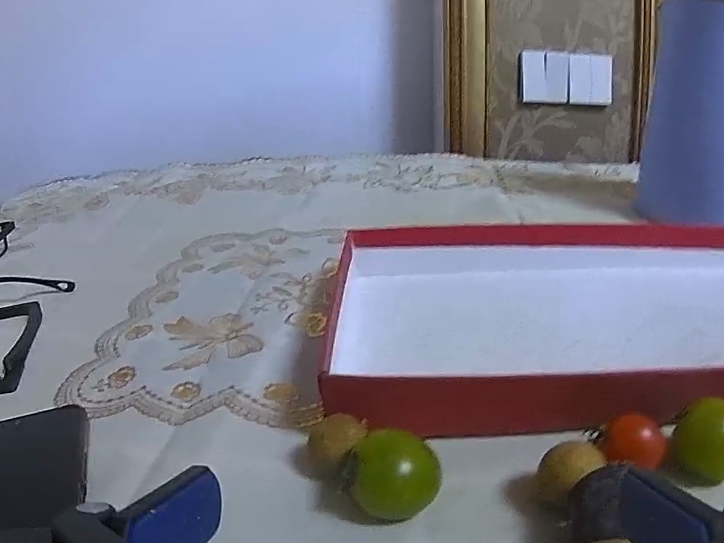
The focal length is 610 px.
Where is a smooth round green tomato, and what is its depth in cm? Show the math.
Position in the image: (395, 476)
Edges: (348, 474), (440, 474)
Apparent size = 440 - 348 = 92 px
Physical size: about 3.4 cm
Distance = focal length * physical size / apparent size = 610 * 3.4 / 92 = 22.5 cm
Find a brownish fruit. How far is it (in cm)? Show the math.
Position in the image: (570, 461)
Edges: (539, 492), (592, 444)
Apparent size = sqrt((592 - 539)^2 + (492 - 444)^2) = 72 px
Physical size: about 2.7 cm
Distance = focal length * physical size / apparent size = 610 * 2.7 / 72 = 22.9 cm
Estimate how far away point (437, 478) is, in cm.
22.3
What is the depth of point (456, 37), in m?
0.923
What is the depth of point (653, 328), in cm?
35.3
